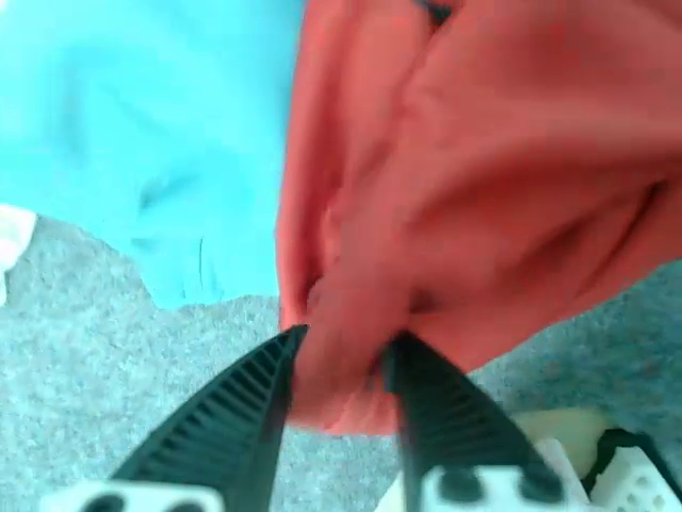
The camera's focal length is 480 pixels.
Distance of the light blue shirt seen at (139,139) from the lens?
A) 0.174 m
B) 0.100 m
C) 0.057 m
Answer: A
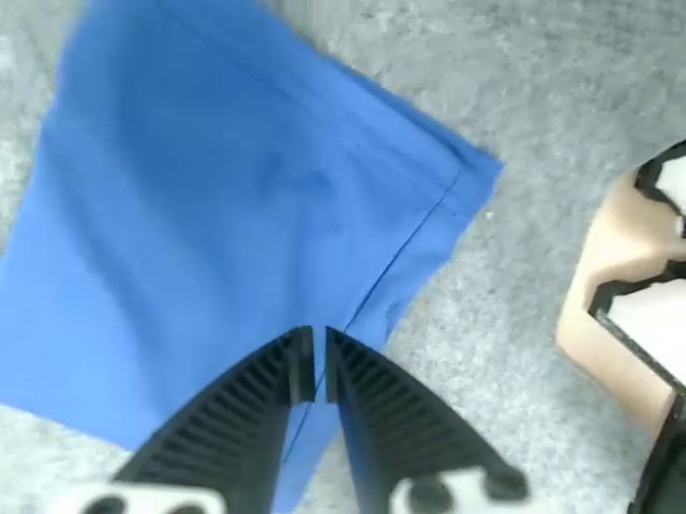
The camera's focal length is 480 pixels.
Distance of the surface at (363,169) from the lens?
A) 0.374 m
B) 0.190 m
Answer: B
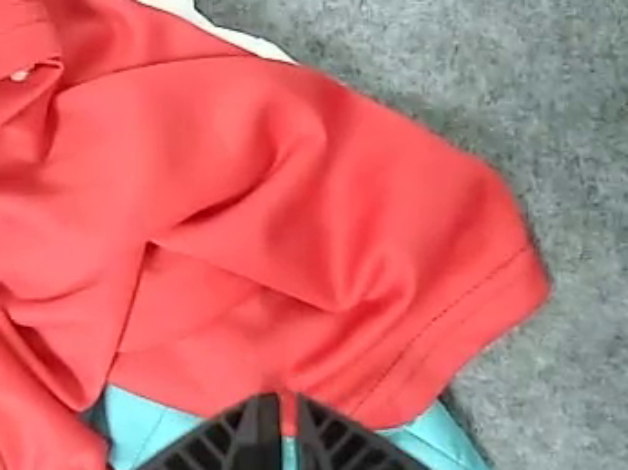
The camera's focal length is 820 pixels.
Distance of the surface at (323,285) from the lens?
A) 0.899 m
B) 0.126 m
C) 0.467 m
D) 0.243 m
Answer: D
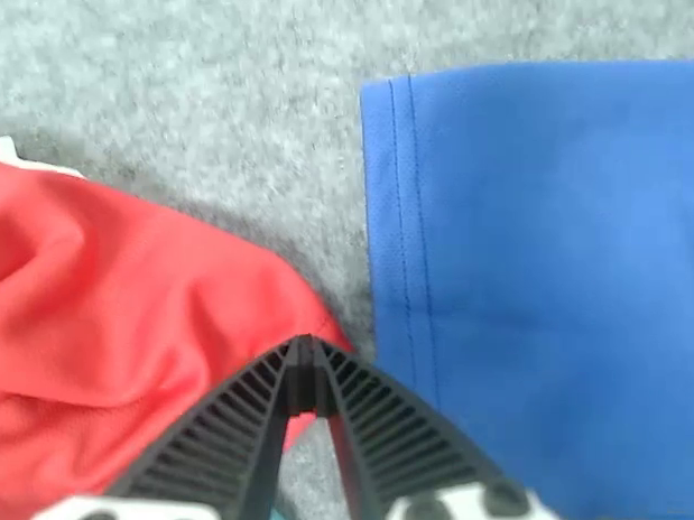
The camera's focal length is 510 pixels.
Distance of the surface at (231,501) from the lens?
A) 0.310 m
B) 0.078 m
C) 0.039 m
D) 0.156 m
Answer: B
